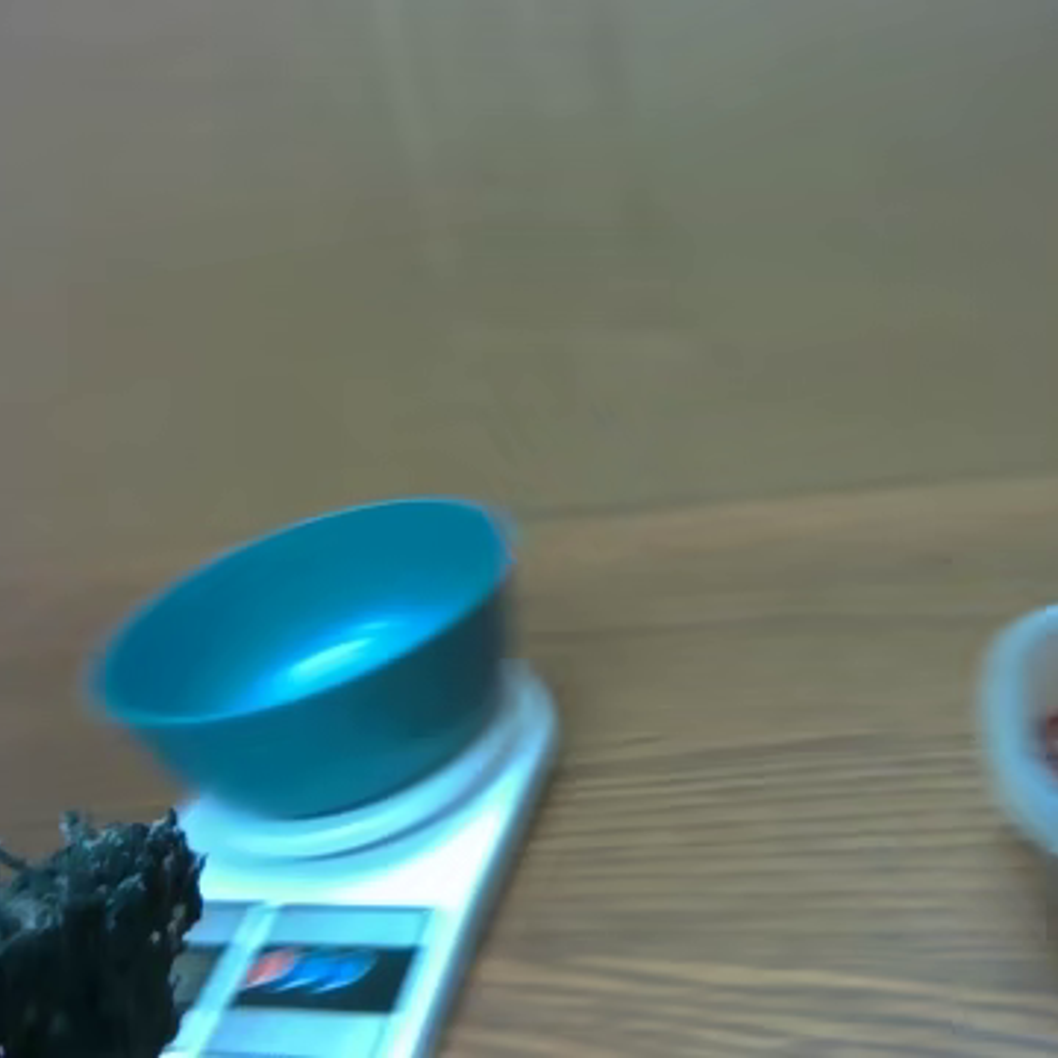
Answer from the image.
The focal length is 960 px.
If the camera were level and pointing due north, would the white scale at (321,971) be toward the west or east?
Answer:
west
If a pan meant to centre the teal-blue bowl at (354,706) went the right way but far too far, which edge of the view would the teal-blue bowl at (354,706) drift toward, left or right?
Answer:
right
